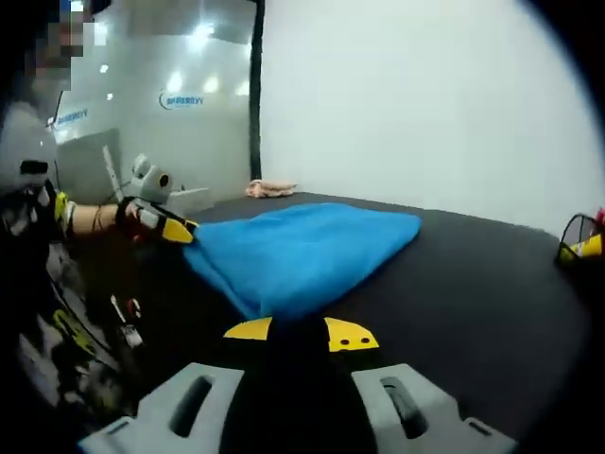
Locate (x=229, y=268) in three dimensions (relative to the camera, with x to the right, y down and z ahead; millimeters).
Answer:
(-75, 44, 196)

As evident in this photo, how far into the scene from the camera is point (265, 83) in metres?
0.945

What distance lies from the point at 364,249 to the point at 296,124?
2.696ft

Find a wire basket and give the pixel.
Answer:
[581,241]

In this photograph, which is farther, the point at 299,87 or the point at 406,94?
the point at 299,87

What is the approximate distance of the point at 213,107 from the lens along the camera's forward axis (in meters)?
0.876

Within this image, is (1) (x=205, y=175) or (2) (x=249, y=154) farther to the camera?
(2) (x=249, y=154)

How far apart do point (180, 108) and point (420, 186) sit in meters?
1.123

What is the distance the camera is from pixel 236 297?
0.527 feet

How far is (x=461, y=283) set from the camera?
15.4cm

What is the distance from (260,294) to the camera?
0.487 ft

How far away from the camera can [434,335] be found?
10.3 centimetres

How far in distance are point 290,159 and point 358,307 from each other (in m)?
0.888

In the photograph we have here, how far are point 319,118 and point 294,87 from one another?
0.253 metres

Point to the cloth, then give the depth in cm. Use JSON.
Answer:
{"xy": [302, 251], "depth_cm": 20.6}

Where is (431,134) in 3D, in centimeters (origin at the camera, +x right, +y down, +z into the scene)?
(39.5, -27.7, 46.5)

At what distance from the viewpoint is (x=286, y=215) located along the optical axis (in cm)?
33.2

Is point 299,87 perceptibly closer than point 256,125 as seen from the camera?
Yes

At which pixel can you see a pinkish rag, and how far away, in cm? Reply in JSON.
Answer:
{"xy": [269, 188], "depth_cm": 78.3}

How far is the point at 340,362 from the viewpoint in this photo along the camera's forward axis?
0.065 m
